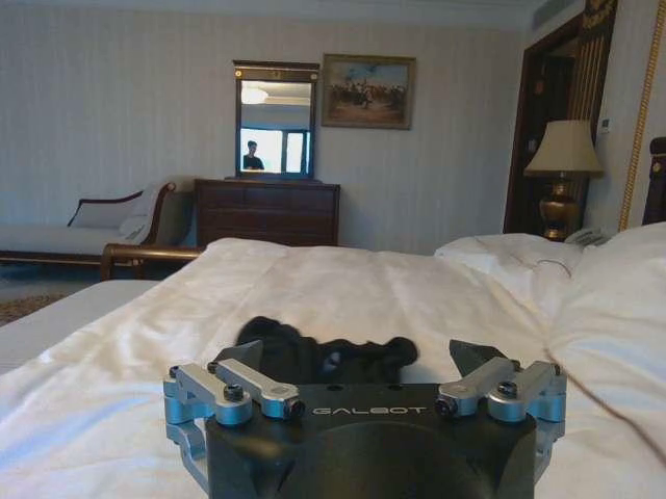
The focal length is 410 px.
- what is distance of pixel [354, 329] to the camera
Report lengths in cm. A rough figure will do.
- ~85 centimeters
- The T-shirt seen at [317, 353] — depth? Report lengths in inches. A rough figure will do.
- ~23 inches
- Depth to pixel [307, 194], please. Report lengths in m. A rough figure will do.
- ~3.28 meters
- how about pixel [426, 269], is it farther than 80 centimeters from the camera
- yes
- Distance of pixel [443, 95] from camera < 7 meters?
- yes
